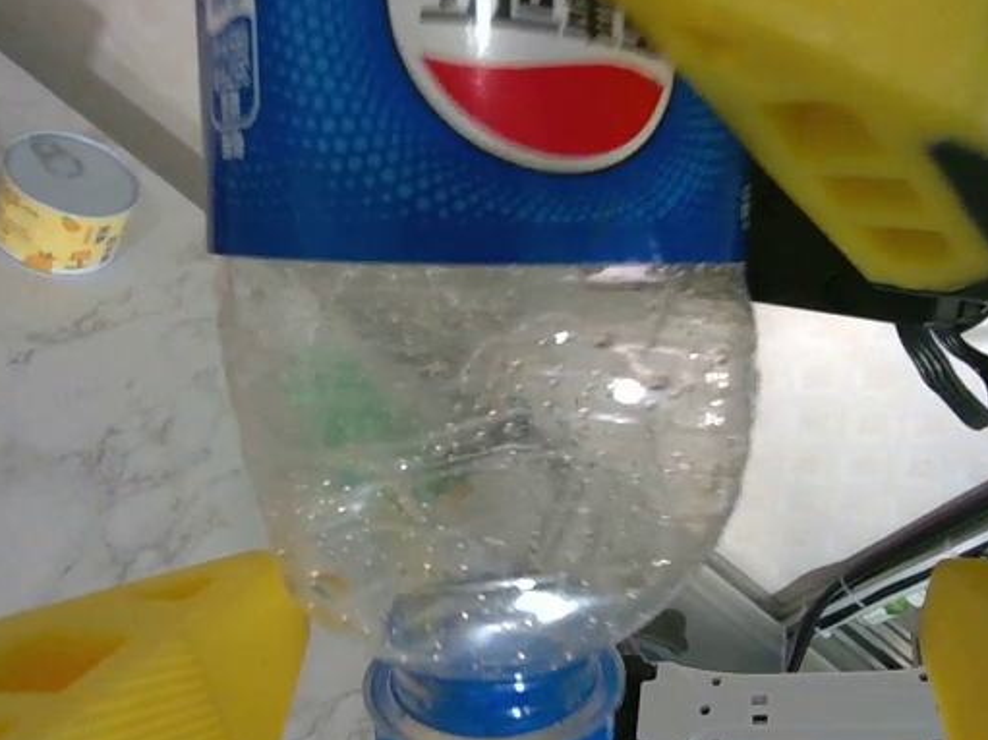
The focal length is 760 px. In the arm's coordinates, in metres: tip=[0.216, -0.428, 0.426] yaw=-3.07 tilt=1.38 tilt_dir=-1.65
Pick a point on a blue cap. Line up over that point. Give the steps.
Blue cap: pixel (494, 733)
Going straight down, the gripper lands at: (614, 593)
Offset right in the image ~ -0.010 m
Offset up in the image ~ -0.016 m
Image right, in the arm's axes = (cos(yaw), sin(yaw)) = (cos(-3.07), sin(-3.07)) = (-0.997, -0.072)
Image up, in the arm's axes = (-sin(yaw), cos(yaw)) = (0.072, -0.997)
Move = offset right * image right + offset up * image up = -0.010 * (-0.997, -0.072) + (-0.016) * (0.072, -0.997) = (0.009, 0.017) m
New position = tip + move = (0.216, -0.428) + (0.009, 0.017) = (0.225, -0.411) m
Length of the move = sqrt(0.009**2 + 0.017**2) = 0.019 m
Lined up to begin with (within 0.02 m)? 0.019 < 0.02, so yes
